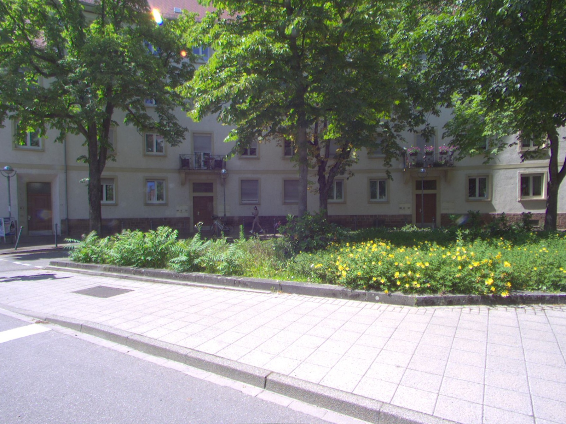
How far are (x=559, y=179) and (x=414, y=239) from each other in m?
15.5

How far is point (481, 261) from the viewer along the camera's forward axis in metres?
5.35

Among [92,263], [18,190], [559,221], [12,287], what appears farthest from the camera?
[559,221]

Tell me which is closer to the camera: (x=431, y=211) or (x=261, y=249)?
(x=261, y=249)

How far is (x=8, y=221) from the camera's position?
54.7ft

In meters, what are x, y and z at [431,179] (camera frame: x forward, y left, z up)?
(23.97, -10.08, 2.11)

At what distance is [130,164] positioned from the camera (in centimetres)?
2167

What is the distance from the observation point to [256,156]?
24.2 metres

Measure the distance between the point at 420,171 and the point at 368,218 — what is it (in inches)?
188

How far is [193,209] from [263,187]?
4933 millimetres

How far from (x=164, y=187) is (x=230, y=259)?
16.8 metres

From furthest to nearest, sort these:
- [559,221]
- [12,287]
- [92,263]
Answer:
[559,221]
[92,263]
[12,287]

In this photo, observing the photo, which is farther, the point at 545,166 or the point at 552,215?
the point at 545,166

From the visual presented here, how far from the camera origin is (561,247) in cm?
660

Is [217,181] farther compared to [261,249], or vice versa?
[217,181]

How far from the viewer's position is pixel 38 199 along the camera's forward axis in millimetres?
20070

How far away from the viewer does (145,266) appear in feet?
27.4

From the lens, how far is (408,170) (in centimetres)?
2331

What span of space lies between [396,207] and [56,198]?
71.2 ft

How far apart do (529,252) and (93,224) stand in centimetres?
1827

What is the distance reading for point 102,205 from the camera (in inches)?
825

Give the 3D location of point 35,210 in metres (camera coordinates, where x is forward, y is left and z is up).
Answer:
(19.97, 14.60, 0.10)

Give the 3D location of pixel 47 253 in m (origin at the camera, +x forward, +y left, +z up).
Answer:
(13.56, 9.43, -1.60)
